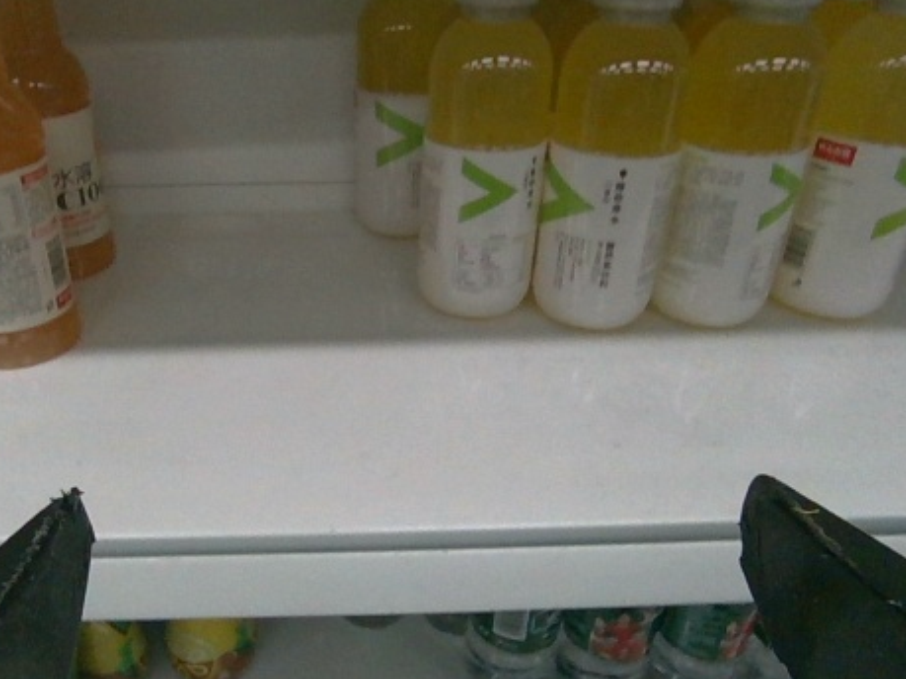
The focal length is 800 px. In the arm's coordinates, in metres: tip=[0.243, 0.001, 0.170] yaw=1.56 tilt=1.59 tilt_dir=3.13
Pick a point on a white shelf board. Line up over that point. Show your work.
White shelf board: at (289, 441)
Spot straight below the gripper: below the image
Error right in the image ≈ -0.035 m
Error up in the image ≈ 0.239 m
Image right, in the arm's axes = (cos(yaw), sin(yaw)) = (cos(1.56), sin(1.56)) = (0.011, 1.000)
Image up, in the arm's axes = (-sin(yaw), cos(yaw)) = (-1.000, 0.011)
Move = error right * image right + error up * image up = -0.035 * (0.011, 1.000) + 0.239 * (-1.000, 0.011) = (-0.239, -0.032) m
Goal = tip + move = (0.243, 0.001) + (-0.239, -0.032) = (0.004, -0.031) m
Distance to move = sqrt((-0.239)^2 + (-0.032)^2) = 0.241 m
Lined up already (within 0.02 m)? 0.241 >= 0.02, so no
